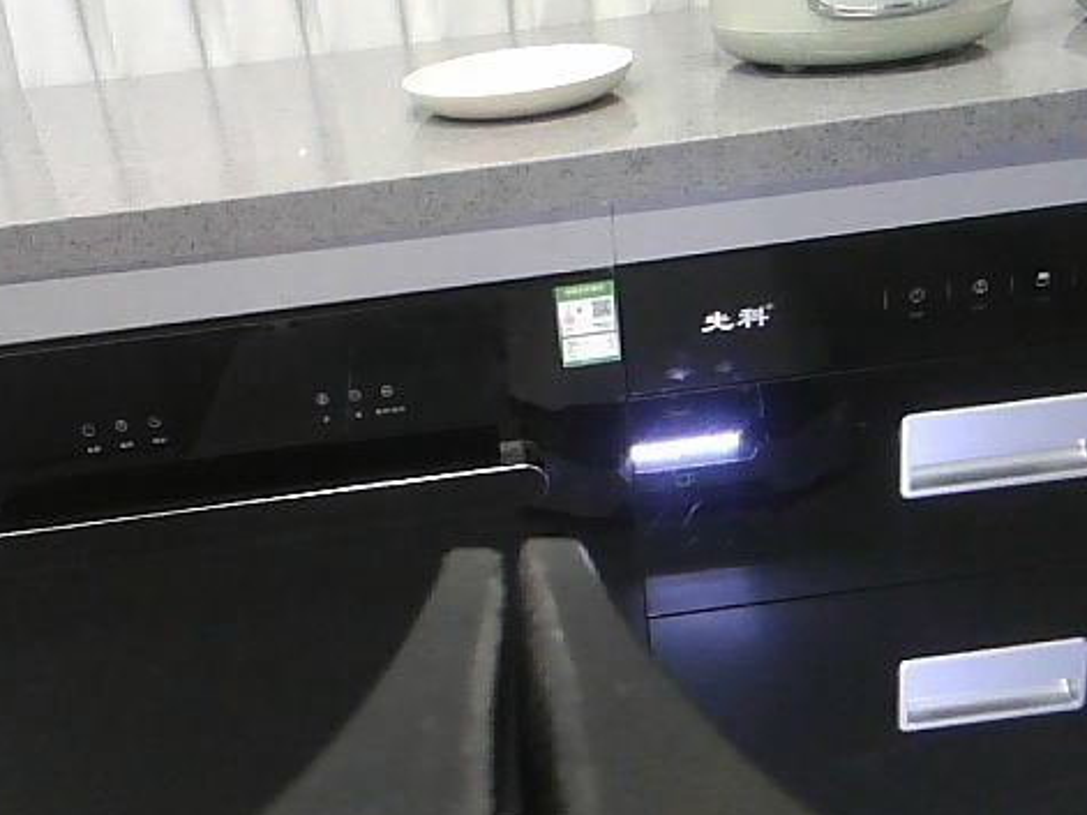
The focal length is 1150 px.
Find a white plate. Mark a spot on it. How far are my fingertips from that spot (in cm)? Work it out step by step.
Where the fingertips would meet: at (509, 627), depth ≈ 12.0 cm
White plate: at (515, 93), depth ≈ 88.3 cm
Ahead = object depth - fingertip depth = 88.3 - 12.0 = 76.3 cm
Right of the fingertips ≈ 0.6 cm
Down from the fingertips ≈ -21.7 cm
Total distance = √(ahead² + right² + down²) = √(76.3² + 0.6² + (-21.7)²) = 79.3 cm
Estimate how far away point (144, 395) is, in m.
0.855
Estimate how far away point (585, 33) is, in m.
1.295
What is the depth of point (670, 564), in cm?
94.1
